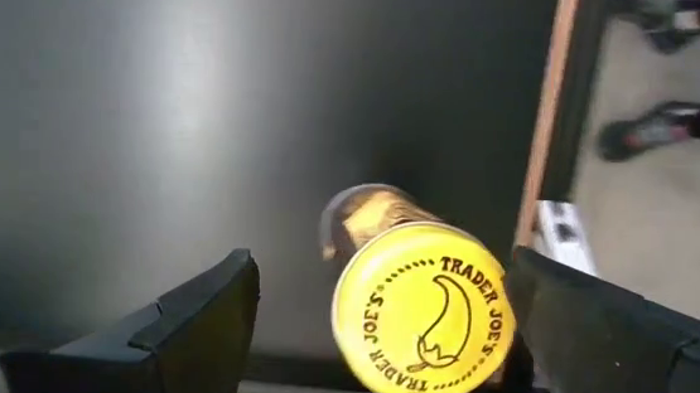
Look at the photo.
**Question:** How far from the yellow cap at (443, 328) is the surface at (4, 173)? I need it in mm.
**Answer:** Close to 226 millimeters.

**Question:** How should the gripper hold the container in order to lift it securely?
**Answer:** Grip it firmly but gently around its sides.

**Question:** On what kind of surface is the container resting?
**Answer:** A smooth, dark surface.

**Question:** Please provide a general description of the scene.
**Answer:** A container with a yellow Trader Joe's lid, decorated with a drawing of a pepper, sits on a dark, smooth surface between two dark gripper fingers. A light brown edge runs along the right side of the surface. Beyond it, some blurry dark objects are visible against a paler background.

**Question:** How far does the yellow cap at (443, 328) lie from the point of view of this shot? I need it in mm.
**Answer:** The depth is 105 millimeters.

